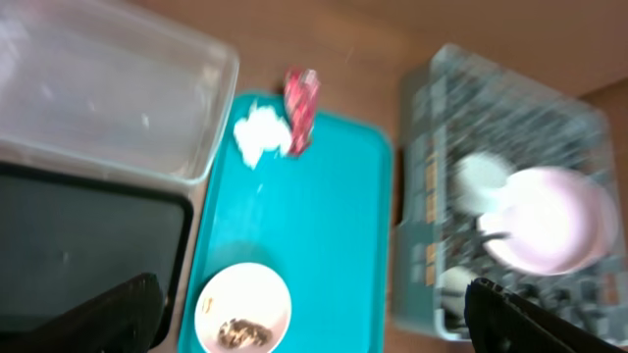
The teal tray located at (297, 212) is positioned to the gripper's left.
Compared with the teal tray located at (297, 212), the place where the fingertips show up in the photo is lower.
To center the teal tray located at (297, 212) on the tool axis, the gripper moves 3 cm to the left and 20 cm down.
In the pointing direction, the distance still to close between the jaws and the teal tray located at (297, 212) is 36 cm.
